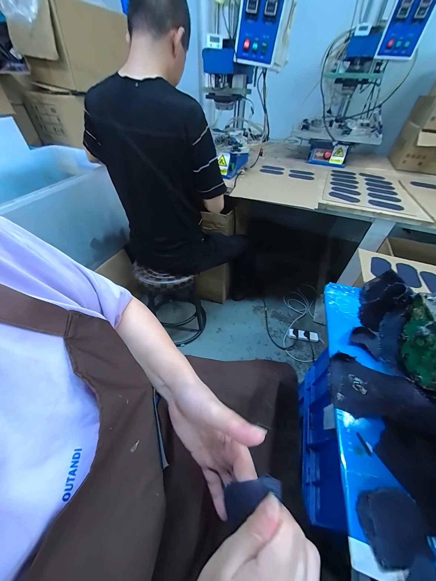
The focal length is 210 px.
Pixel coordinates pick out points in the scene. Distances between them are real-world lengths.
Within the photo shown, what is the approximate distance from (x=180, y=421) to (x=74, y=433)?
0.116 m

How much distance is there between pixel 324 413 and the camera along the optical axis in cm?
56.4

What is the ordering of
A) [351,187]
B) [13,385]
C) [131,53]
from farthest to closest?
[351,187]
[131,53]
[13,385]

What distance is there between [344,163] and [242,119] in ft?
2.272

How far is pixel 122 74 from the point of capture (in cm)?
55.7

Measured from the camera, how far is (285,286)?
1.606m

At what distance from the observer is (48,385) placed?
16.2 cm

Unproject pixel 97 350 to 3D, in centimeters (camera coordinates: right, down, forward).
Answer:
(-12.5, 6.2, 21.8)

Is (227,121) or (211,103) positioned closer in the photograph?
(227,121)

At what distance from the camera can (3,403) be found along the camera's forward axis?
142mm

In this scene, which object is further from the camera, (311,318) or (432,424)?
(311,318)

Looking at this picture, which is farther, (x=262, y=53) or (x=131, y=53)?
(x=262, y=53)

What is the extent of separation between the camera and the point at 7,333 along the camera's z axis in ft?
0.524

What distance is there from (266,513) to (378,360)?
34.6 centimetres

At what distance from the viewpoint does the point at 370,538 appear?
244 millimetres

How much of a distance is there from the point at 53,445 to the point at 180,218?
772 mm

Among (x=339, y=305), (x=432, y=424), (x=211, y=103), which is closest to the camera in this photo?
(x=432, y=424)

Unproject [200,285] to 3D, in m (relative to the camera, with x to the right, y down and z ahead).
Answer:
(-0.120, -0.033, 1.412)

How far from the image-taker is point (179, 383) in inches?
10.01

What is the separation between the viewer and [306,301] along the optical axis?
4.783ft

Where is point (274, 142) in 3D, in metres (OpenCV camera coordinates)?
(0.448, -1.176, 1.675)

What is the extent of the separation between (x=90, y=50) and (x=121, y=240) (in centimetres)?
81.0

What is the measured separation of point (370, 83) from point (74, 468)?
2.006 m
